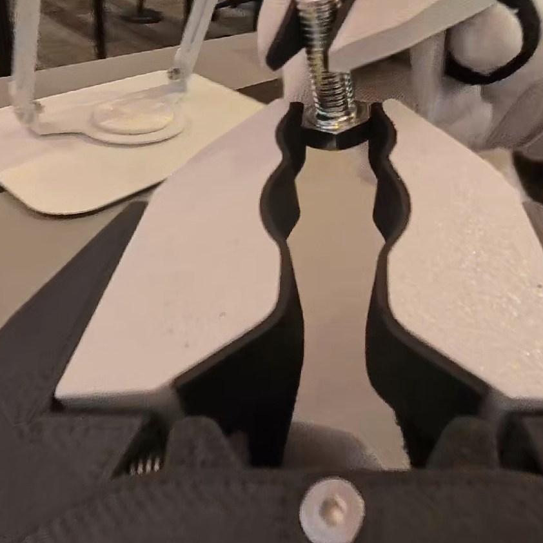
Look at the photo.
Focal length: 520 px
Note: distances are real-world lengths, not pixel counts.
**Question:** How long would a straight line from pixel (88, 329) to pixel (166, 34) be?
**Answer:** Roughly 3103mm

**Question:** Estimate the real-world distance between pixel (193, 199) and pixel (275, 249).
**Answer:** Roughly 20mm

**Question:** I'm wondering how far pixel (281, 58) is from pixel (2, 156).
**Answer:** Roughly 333mm

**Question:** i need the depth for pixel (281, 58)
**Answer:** Roughly 105mm

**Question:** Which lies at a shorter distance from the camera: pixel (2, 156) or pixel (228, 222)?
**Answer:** Pixel (228, 222)

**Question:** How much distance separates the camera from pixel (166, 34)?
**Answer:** Roughly 2806mm

